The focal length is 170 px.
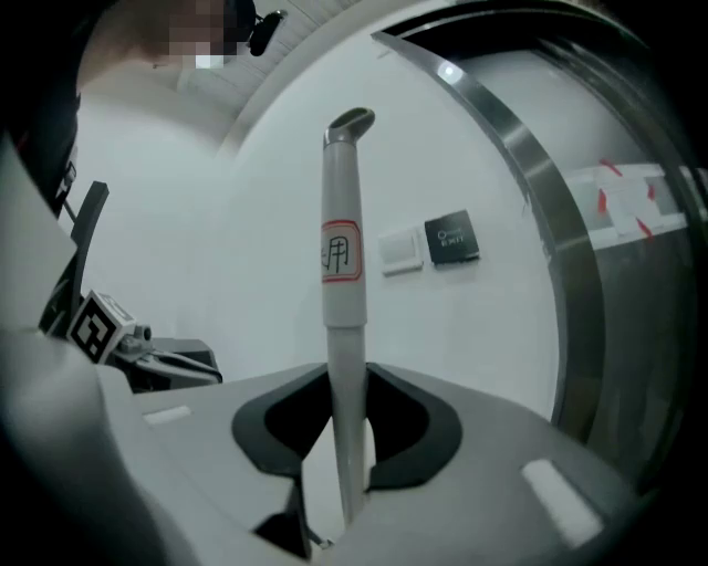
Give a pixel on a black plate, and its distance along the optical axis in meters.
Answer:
(451, 239), 0.270 meters

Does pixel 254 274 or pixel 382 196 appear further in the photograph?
pixel 254 274

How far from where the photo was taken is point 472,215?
0.255 meters

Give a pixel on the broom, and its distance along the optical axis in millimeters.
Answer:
(341,300), 80 millimeters

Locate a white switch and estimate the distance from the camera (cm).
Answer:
[402,251], 32.8 cm

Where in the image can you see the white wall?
(226,223)

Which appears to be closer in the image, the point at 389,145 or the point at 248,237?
the point at 389,145

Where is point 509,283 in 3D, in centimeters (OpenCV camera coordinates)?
(24.5, 0.5, 20.9)

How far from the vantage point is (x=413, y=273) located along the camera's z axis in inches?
12.27

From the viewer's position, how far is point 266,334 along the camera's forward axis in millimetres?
587

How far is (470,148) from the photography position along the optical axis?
25.7cm

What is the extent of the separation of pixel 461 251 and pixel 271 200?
81.0 cm

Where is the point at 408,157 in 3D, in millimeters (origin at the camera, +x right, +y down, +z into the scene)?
(132, -302, 345)

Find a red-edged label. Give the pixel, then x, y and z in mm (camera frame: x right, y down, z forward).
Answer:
(341, 251), at (-7, -15, 83)

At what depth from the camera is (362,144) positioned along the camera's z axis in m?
0.442

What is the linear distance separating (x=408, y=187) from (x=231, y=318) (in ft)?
3.425

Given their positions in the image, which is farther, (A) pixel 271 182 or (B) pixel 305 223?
(A) pixel 271 182

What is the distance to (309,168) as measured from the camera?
1.893ft

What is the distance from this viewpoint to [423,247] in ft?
1.004

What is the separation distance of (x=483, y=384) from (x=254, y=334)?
2.551ft

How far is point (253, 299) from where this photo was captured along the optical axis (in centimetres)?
67.5

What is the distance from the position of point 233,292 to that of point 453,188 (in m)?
1.063
